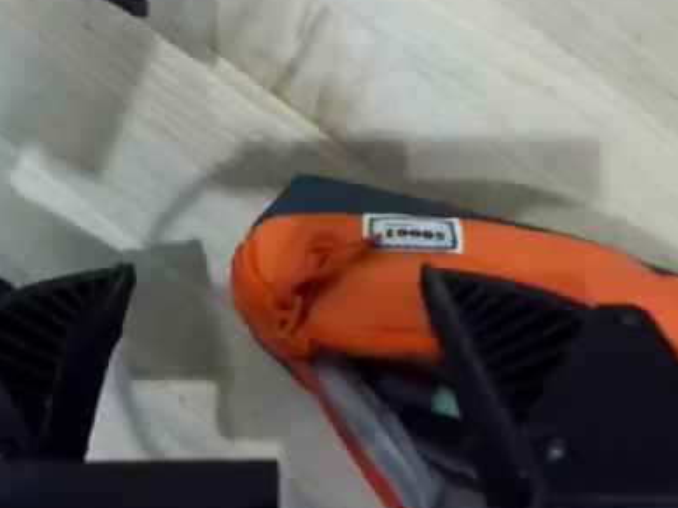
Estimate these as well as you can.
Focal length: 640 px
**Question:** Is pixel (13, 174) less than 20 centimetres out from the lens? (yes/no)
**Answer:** No

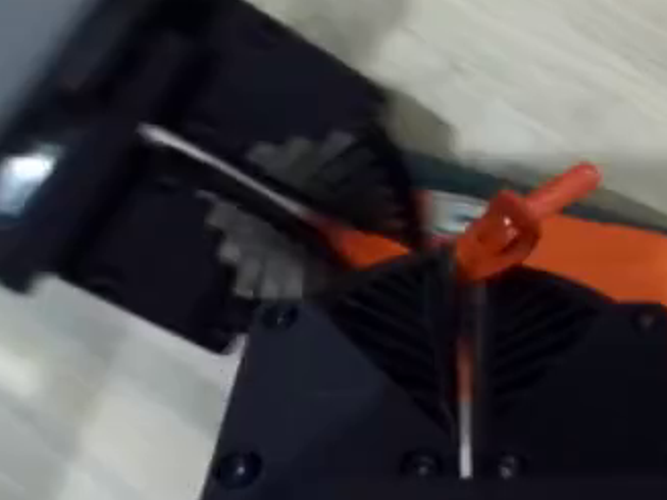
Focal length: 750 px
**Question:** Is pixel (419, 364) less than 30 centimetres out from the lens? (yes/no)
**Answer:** Yes

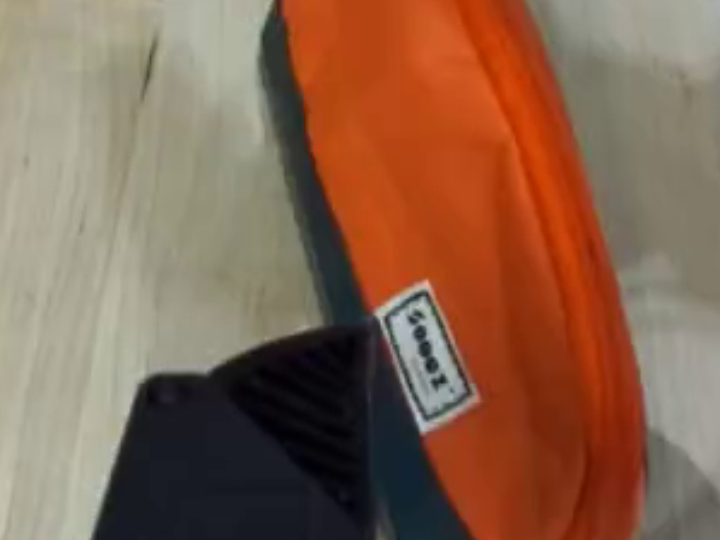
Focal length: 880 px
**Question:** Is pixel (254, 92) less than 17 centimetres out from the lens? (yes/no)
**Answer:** No

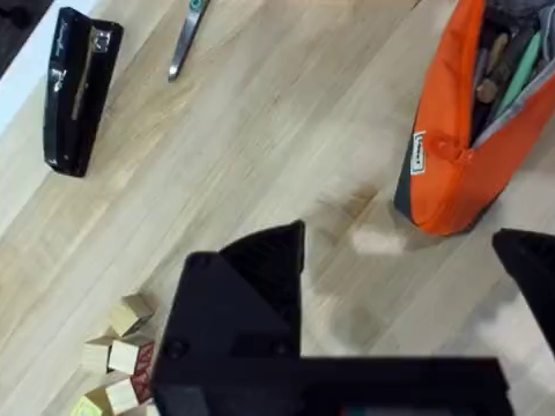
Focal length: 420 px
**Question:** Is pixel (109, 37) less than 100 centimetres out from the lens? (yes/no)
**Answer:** Yes

